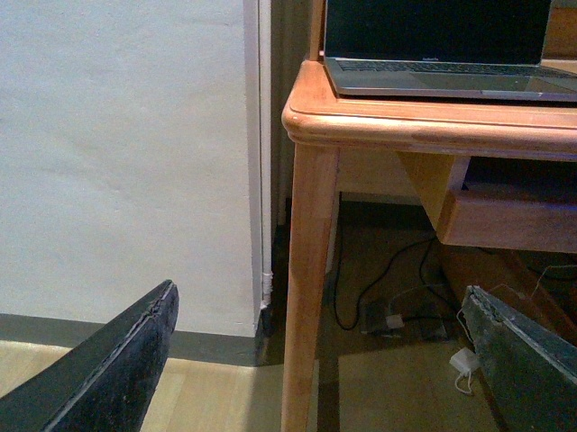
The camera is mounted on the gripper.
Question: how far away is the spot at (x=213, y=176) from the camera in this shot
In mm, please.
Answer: ~657 mm

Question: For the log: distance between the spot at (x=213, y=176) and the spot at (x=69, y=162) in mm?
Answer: ~265 mm

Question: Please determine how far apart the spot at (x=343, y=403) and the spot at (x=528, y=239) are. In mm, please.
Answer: ~725 mm

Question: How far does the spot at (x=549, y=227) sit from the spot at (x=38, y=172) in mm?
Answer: ~789 mm

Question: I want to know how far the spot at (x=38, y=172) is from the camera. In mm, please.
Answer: ~670 mm

